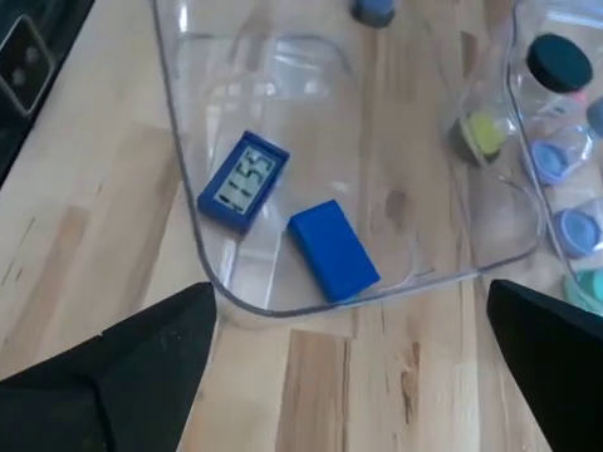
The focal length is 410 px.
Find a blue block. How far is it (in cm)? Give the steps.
Pixel: (333, 251)
Endpoints: (308, 209), (356, 294)
Apparent span = sqrt((356 - 308)^2 + (294 - 209)^2) = 98 px
Physical span ≈ 6.2 cm
Distance = focal length * physical span / apparent span = 410 * 6.2 / 98 = 25.9 cm
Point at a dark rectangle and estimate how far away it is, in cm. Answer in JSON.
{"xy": [23, 65], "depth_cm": 22.8}
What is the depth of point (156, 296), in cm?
23.6
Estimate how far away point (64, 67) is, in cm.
27.3
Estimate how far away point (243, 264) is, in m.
0.257
